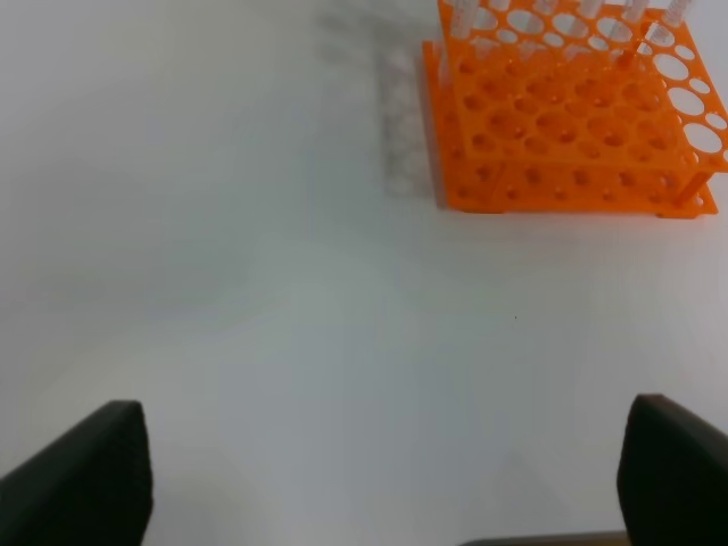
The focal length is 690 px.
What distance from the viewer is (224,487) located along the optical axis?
1.178 ft

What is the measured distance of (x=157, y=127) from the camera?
0.485 m

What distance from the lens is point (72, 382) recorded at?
37.5 centimetres

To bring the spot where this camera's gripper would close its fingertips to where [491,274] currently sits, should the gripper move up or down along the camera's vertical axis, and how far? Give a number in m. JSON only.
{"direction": "up", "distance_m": 0.031}

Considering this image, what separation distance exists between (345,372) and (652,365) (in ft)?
0.659

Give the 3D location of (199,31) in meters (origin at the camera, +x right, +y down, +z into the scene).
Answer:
(-0.134, -0.193, 0.548)

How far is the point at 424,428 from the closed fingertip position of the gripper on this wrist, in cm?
28.1

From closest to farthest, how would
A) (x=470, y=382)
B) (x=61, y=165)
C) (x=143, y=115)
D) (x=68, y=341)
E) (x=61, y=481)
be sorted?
(x=61, y=481)
(x=68, y=341)
(x=470, y=382)
(x=61, y=165)
(x=143, y=115)

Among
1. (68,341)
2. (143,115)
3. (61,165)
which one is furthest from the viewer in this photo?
(143,115)

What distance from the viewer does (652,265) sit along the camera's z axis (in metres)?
0.496

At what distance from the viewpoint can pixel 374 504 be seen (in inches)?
14.49

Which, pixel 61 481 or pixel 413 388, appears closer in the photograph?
pixel 61 481

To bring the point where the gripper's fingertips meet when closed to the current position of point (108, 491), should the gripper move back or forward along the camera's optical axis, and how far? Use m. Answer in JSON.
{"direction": "back", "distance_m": 0.018}

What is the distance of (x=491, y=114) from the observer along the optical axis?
470mm

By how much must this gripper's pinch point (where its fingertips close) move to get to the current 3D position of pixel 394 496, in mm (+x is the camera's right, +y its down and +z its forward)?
(10, 88, 249)

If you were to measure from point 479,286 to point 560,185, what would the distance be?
10.6 cm

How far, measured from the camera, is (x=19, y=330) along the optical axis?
0.386 meters

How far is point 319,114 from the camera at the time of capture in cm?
52.1

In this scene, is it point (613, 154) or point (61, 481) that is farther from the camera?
point (613, 154)

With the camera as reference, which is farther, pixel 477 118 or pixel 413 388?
pixel 477 118

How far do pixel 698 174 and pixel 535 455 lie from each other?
23.9 cm

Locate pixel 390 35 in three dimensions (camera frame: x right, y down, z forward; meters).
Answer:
(0.018, -0.203, 0.586)

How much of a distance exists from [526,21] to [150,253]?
0.348 m

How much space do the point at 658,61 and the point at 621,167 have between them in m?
0.160

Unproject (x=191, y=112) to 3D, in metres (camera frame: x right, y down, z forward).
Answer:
(-0.128, -0.118, 0.500)

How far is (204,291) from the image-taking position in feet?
1.379

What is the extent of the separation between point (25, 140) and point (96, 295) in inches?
5.17
